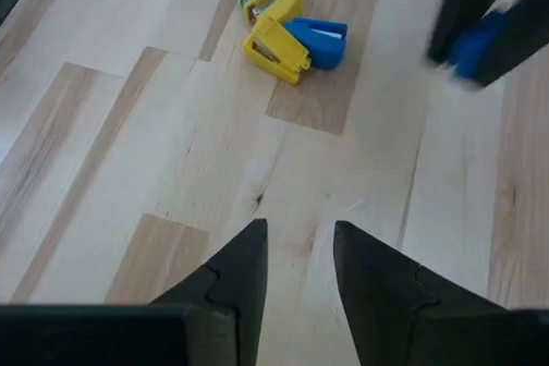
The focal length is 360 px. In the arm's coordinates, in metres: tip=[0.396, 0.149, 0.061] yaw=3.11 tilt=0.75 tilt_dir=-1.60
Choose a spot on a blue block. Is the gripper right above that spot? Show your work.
Blue block: at (473, 47)
Going straight down, the gripper lands at: (290, 267)
Offset right in the picture ~ 0.068 m
Offset up in the picture ~ 0.071 m
Picture right, in the arm's axes = (cos(yaw), sin(yaw)) = (cos(3.11), sin(3.11)) = (-1.000, 0.032)
Picture up, in the arm's axes = (-sin(yaw), cos(yaw)) = (-0.032, -1.000)
Move = offset right * picture right + offset up * picture up = 0.068 * (-1.000, 0.032) + 0.071 * (-0.032, -1.000) = (-0.070, -0.069) m
Target = tip + move = (0.396, 0.149) + (-0.070, -0.069) = (0.326, 0.080) m
Distance to move = sqrt((-0.070)**2 + (-0.069)**2) = 0.098 m
Lined up (within 0.02 m)? 0.098 >= 0.02, so no
